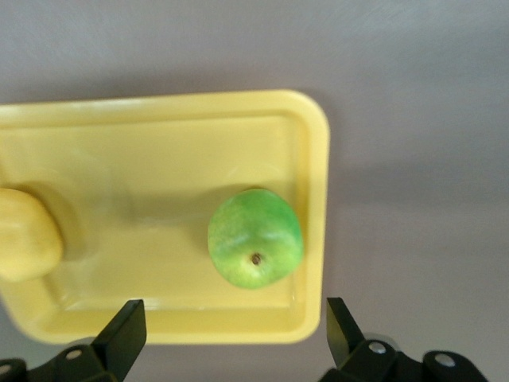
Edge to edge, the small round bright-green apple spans 3.0 inches.
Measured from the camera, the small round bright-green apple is 9.0 inches away.
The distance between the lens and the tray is 11.2 inches.
